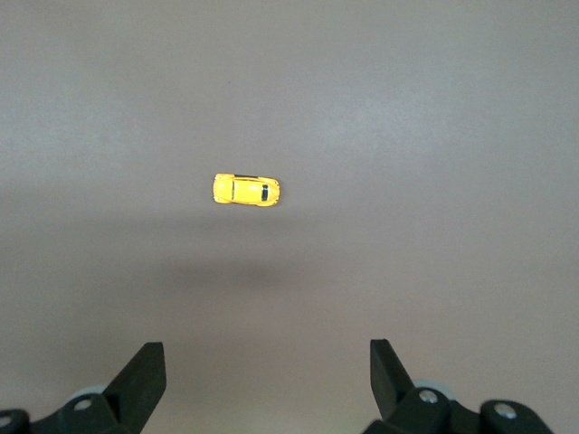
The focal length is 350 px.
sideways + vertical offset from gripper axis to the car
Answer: Left 2.2 inches, then up 2.3 inches.
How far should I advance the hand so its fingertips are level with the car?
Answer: 15.6 inches.
